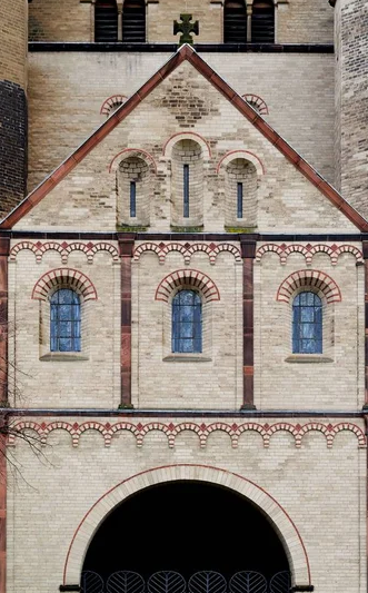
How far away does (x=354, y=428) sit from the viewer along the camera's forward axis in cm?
4184

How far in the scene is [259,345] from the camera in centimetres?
4234

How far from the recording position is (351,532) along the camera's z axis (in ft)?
136

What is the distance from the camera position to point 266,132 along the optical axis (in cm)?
4311

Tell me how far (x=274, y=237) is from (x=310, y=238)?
816 millimetres

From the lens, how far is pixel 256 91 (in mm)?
50893

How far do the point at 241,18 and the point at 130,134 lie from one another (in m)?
10.1

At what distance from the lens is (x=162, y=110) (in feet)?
142

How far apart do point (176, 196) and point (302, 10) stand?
10509 millimetres

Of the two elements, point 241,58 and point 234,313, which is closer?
point 234,313

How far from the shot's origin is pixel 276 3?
51.7 m

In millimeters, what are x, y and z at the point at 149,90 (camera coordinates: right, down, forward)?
(-779, -4646, 43179)

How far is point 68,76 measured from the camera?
1999 inches

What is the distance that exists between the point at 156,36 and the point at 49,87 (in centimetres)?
323

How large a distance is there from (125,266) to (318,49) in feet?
37.2

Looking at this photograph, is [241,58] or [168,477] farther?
[241,58]

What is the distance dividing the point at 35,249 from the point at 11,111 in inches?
245

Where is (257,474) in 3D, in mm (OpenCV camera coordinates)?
(1599, 3876, 41662)

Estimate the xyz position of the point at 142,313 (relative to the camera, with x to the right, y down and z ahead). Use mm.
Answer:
(-912, 370, 42408)

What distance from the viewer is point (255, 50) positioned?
5102 cm

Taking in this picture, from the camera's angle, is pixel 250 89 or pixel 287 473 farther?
pixel 250 89
